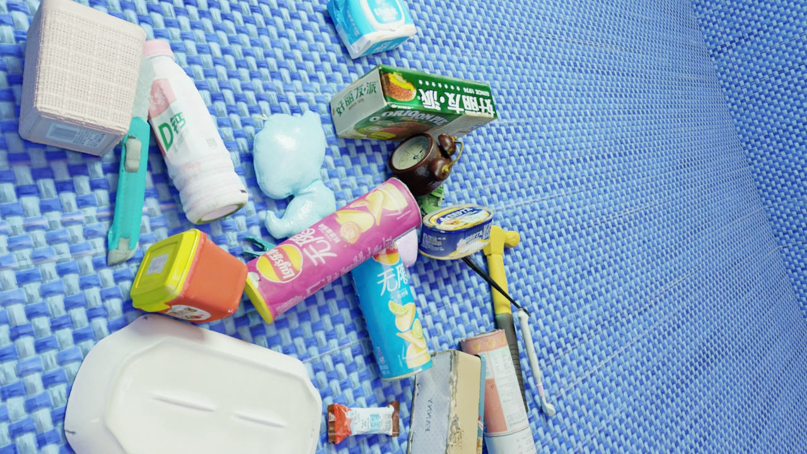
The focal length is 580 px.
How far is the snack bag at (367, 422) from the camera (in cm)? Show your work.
Edge pixels: (327, 424), (399, 420)
Real size across the line of sight ~ 8.7 cm
Size in the image = sqrt((399 - 327)**2 + (424 - 420)**2) = 72 px
Depth = focal length * real size / size in the image = 580 * 8.7 / 72 = 70.1 cm
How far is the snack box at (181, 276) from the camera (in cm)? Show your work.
Edge pixels: (134, 277), (246, 277)
Real size across the line of sight ~ 11.0 cm
Size in the image = 246 - 134 = 112 px
Depth = focal length * real size / size in the image = 580 * 11.0 / 112 = 57.0 cm
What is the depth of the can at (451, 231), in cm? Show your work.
Edge pixels: (421, 231), (490, 231)
Real size across the line of sight ~ 10.3 cm
Size in the image = 490 - 421 = 69 px
Depth = focal length * real size / size in the image = 580 * 10.3 / 69 = 86.6 cm
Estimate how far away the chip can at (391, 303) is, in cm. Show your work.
Edge pixels: (373, 256), (408, 376)
Real size across the line of sight ~ 16.1 cm
Size in the image = sqrt((408 - 373)**2 + (376 - 256)**2) = 125 px
Depth = focal length * real size / size in the image = 580 * 16.1 / 125 = 74.7 cm
